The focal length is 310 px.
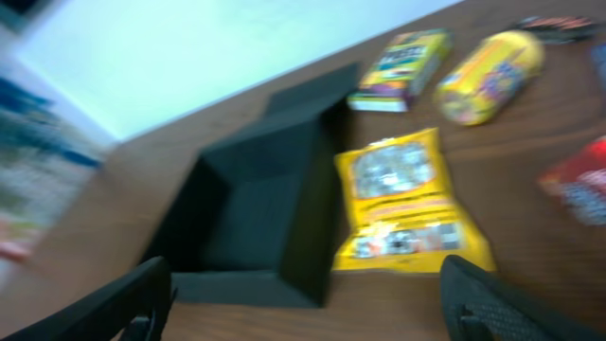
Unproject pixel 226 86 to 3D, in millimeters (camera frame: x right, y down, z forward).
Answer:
(-176, -198, 737)

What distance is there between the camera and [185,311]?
0.357 metres

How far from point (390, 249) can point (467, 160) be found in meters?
0.122

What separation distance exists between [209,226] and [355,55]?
0.383 m

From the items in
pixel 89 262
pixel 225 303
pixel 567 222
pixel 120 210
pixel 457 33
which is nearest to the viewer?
pixel 567 222

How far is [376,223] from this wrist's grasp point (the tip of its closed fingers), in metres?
0.185

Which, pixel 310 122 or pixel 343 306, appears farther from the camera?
pixel 310 122

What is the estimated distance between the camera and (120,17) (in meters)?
0.658

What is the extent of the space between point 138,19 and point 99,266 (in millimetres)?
506

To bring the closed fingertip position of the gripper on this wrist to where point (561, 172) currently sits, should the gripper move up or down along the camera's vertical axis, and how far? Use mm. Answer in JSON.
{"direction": "up", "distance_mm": 32}

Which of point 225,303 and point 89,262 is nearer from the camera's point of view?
point 225,303

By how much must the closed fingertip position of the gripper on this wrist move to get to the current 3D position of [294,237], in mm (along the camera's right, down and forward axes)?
(-4, 22, 163)

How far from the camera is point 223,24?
2.034 feet

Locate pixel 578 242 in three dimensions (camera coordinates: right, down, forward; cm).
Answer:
(19.2, 5.0, 21.0)

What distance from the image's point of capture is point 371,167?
1.013 ft

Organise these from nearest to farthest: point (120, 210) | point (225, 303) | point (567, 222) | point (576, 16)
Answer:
point (567, 222) < point (225, 303) < point (576, 16) < point (120, 210)

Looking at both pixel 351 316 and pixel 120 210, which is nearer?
pixel 351 316

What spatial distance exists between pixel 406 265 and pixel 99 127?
104.4cm

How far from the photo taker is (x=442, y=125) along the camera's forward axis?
339 mm

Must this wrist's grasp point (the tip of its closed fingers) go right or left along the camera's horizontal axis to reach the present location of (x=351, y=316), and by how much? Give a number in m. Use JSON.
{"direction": "right", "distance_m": 0.043}

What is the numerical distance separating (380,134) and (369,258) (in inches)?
6.84

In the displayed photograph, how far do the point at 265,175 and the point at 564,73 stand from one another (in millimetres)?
354

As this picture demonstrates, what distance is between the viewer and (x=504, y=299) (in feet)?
0.217

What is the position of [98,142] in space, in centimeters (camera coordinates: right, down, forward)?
(-64.1, -8.5, 97.1)

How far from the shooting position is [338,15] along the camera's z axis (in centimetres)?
55.6

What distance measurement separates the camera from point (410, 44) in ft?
1.389

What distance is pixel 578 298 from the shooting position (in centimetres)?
19.2
